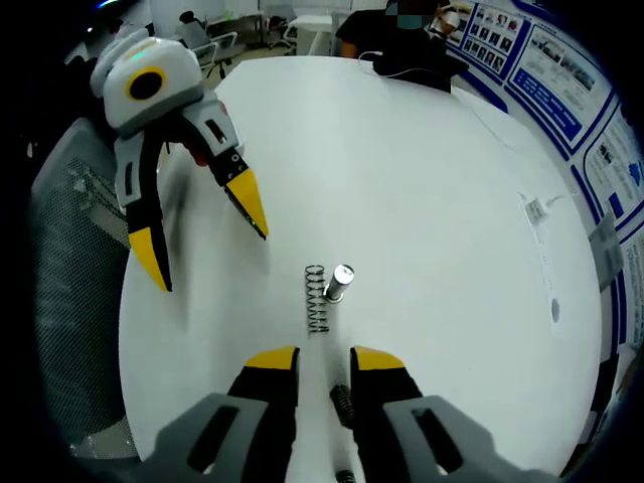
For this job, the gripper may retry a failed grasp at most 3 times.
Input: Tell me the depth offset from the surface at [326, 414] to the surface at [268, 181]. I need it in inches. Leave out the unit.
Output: 3.1
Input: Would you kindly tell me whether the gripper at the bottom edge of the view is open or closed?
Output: It is open.
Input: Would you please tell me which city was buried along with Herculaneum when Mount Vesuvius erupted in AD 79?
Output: The Roman city of Pompeii was buried in that eruption.
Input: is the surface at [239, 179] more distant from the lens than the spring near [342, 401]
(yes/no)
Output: yes
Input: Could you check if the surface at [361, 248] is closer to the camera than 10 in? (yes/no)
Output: yes
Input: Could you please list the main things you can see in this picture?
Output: I can see coiled springs, a small shiny metal cylinder, two grippers with yellow tips, chairs, a person and some wall posters.
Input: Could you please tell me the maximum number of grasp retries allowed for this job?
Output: 3 retries.
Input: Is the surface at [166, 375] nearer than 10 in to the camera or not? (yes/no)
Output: yes
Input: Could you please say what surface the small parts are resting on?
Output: A white tabletop.
